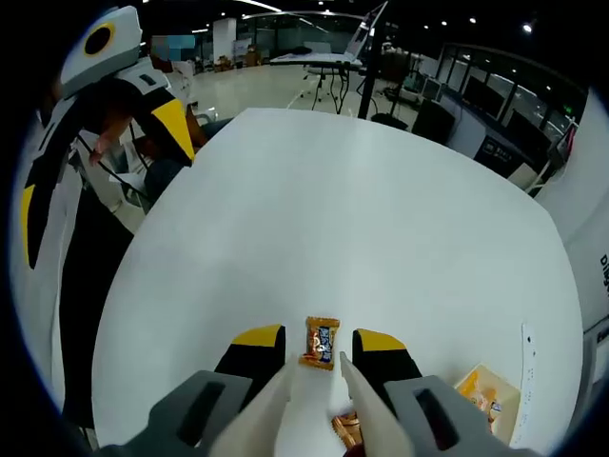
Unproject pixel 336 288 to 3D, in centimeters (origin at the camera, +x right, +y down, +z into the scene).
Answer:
(1.9, 4.8, 18.2)

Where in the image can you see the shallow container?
(493, 398)

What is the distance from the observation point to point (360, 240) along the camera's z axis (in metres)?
0.217

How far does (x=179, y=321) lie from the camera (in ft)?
0.476

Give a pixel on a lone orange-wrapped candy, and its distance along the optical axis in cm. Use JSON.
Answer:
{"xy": [322, 342], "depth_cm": 14.7}

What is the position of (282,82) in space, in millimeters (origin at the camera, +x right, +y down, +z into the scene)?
(-634, -2875, 2881)

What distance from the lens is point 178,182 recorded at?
248 mm

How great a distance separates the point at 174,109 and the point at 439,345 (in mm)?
288

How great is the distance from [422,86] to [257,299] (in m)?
4.779

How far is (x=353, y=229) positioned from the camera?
8.81 inches

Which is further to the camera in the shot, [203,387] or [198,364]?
[198,364]

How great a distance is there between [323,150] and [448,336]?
318 millimetres

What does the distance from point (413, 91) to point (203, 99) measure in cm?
403.5

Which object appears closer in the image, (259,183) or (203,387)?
(203,387)

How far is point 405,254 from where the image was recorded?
0.692ft

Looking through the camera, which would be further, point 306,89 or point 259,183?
point 306,89

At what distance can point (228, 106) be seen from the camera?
223.4 centimetres

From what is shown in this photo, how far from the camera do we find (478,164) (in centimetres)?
40.8

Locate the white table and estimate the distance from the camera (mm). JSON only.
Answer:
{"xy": [381, 219], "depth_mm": 237}

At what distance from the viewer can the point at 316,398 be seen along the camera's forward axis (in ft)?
0.407
